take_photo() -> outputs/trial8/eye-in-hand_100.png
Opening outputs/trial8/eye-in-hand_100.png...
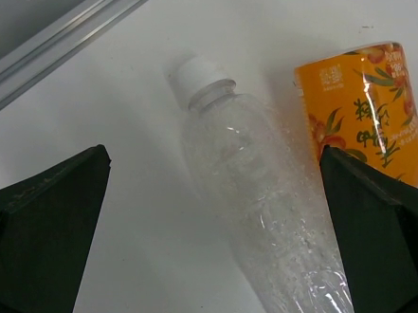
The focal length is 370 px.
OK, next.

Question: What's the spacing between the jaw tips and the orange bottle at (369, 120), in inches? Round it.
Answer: 4 inches

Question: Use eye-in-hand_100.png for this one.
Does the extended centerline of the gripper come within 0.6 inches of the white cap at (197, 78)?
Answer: nope

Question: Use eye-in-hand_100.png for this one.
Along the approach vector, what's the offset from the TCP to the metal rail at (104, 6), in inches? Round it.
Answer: 7 inches

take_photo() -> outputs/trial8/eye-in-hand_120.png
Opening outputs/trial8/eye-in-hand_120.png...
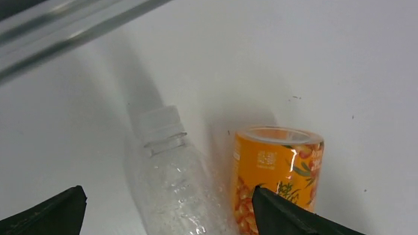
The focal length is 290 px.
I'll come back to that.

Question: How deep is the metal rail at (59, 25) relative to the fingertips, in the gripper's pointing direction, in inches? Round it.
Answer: 6 inches

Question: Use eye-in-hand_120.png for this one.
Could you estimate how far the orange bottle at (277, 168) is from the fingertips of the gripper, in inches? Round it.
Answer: 3 inches

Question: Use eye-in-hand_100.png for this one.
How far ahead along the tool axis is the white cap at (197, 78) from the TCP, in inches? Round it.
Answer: 3 inches

